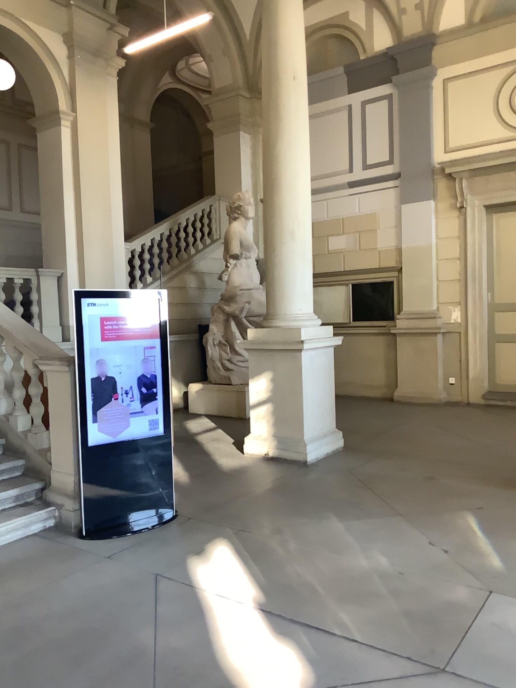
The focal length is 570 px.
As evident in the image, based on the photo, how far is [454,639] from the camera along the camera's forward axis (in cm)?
271

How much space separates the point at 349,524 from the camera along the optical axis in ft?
13.8

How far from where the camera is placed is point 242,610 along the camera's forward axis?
9.92ft

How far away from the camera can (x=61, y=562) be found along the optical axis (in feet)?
12.2

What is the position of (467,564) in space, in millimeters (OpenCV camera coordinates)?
(1280, 1385, 3461)

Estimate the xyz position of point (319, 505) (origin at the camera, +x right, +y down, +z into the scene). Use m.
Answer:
(0.51, 1.37, 4.64)

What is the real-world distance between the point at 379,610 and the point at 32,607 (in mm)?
1874

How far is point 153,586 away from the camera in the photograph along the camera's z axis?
3324 mm

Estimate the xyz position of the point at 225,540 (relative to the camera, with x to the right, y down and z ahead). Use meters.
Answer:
(-0.22, 1.42, 3.96)

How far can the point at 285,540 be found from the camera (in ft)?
12.9

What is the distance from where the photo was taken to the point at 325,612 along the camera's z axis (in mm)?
2975

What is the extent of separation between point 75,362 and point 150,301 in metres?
0.76

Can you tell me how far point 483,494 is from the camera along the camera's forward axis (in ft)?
15.4

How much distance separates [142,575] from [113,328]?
1817 millimetres

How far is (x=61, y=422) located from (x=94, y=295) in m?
1.03

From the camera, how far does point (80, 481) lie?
424 centimetres
